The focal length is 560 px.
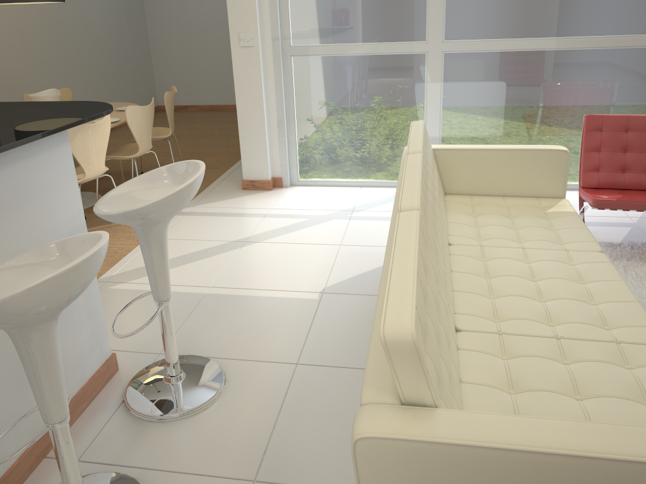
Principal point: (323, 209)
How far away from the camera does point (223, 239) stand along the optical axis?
4109 mm

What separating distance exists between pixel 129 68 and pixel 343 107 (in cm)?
501

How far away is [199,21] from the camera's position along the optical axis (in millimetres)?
8962

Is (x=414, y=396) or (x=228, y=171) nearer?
(x=414, y=396)

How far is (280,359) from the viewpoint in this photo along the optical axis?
2.68 metres

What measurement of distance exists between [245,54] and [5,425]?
3.55 metres

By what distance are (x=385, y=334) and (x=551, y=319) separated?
1183mm

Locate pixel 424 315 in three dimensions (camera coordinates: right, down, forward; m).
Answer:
(0.25, 0.27, 1.39)

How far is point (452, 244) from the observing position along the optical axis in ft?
9.10

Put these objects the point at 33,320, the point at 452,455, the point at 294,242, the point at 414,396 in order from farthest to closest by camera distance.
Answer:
the point at 294,242
the point at 33,320
the point at 414,396
the point at 452,455

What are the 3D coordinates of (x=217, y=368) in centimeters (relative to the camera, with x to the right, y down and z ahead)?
(-49, 74, 258)

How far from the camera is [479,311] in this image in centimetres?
218

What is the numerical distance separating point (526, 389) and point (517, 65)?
3.47m

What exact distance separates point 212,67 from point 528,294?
7.86m

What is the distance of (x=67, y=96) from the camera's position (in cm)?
581

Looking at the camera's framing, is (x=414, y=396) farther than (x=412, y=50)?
No

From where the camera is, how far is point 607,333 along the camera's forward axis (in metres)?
2.02

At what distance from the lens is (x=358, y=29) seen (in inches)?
185

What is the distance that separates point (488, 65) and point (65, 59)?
532cm

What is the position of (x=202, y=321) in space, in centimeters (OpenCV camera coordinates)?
(-65, 61, 304)

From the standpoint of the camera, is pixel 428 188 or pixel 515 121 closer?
pixel 428 188

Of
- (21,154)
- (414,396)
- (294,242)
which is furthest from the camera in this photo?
(294,242)

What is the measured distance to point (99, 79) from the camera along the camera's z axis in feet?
25.7
